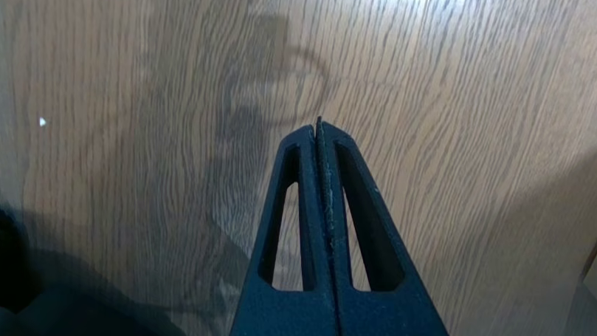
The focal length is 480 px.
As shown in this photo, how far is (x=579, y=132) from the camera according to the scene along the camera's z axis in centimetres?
45.9

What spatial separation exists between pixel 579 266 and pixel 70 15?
582mm

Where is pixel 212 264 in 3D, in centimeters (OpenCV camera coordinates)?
(-9.5, 10.5, 51.6)

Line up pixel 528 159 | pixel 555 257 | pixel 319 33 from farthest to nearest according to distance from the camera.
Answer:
pixel 555 257
pixel 528 159
pixel 319 33

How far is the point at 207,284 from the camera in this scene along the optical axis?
526 mm

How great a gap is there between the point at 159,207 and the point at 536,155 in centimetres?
38.1

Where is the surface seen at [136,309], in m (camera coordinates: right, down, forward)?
(-0.190, 0.164, 0.543)

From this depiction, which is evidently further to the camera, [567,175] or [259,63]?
[567,175]

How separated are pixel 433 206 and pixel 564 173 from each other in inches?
5.14

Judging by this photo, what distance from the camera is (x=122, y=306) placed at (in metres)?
0.543

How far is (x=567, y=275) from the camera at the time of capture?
1.749 ft

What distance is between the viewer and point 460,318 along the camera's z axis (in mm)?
547

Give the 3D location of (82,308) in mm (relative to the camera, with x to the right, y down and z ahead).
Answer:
(-219, 141, 467)

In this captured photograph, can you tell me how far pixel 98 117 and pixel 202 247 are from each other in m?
0.172

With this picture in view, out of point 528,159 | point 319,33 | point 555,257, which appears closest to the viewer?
point 319,33

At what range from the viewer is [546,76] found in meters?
0.438

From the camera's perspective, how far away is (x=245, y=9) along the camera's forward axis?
1.358 ft

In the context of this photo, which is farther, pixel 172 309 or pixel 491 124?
pixel 172 309

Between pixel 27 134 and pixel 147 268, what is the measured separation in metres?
0.189

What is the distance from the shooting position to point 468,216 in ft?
1.611

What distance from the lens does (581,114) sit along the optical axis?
17.83 inches

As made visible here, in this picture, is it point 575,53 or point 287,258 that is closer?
point 575,53

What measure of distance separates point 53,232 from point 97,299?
3.79 inches
